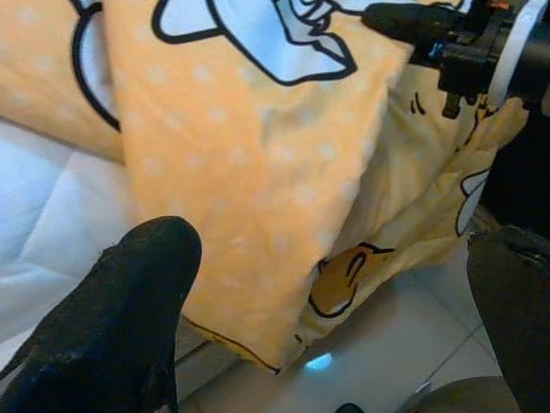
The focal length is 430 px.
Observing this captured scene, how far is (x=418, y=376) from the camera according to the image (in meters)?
0.806

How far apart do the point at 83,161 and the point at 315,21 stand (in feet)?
0.612

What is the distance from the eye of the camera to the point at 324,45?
0.958ft

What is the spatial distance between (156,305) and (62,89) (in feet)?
0.740

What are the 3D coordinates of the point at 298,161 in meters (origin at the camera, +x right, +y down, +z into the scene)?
(0.014, -0.026, 0.248)

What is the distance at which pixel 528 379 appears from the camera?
75mm

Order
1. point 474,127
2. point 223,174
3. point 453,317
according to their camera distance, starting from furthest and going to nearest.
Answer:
point 453,317 → point 474,127 → point 223,174

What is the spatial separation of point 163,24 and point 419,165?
0.912 ft

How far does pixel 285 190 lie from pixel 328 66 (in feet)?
0.311

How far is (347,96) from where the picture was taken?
274mm

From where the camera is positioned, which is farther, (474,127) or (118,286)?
(474,127)

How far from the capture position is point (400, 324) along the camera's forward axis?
0.848 meters

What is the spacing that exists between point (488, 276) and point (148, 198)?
0.208 meters

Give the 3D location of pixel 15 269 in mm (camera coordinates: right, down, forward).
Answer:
(-144, 35, 245)

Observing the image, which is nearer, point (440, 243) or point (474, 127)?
point (474, 127)

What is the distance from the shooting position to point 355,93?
27.6cm

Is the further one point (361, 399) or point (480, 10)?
point (361, 399)

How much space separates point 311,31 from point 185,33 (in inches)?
3.71

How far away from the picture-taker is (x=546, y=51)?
0.782 ft

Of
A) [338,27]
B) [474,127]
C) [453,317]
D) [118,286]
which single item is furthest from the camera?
[453,317]

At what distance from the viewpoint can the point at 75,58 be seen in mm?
255

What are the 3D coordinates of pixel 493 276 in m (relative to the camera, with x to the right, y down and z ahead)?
(0.045, 0.015, 0.087)

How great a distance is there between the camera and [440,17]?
0.273m
